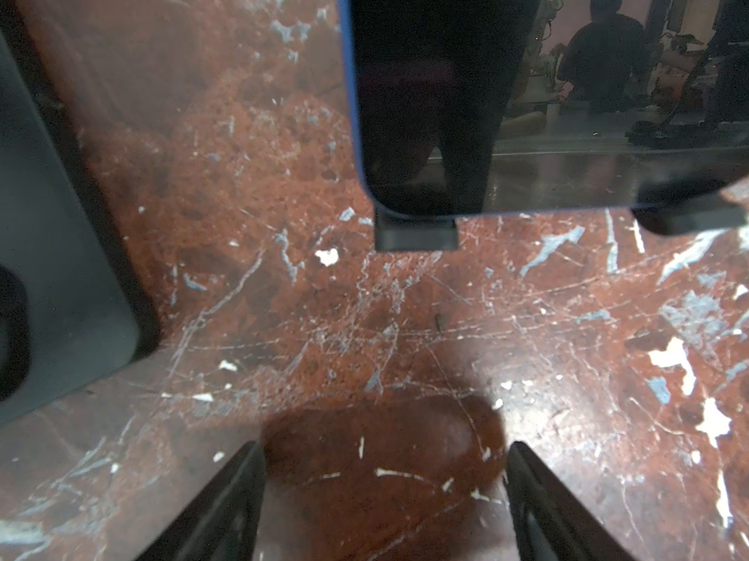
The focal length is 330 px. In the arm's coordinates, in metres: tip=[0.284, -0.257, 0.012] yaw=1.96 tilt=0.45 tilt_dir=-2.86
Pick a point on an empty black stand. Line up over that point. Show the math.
Empty black stand: at (21, 187)
Where the gripper would land: (387, 454)
Error right in the image ≈ -0.097 m
Error up in the image ≈ 0.073 m
Image right, in the arm's axes = (cos(yaw), sin(yaw)) = (cos(1.96), sin(1.96)) = (-0.379, 0.925)
Image up, in the arm's axes = (-sin(yaw), cos(yaw)) = (-0.925, -0.379)
Move = error right × image right + error up × image up = -0.097 × (-0.379, 0.925) + 0.073 × (-0.925, -0.379) = (-0.031, -0.117) m
Goal = tip + move = (0.284, -0.257) + (-0.031, -0.117) = (0.253, -0.374) m
Distance to move = √((-0.031)² + (-0.117)²) = 0.121 m
Lined up before the move (within 0.02 m)? 0.121 ≥ 0.02, so no
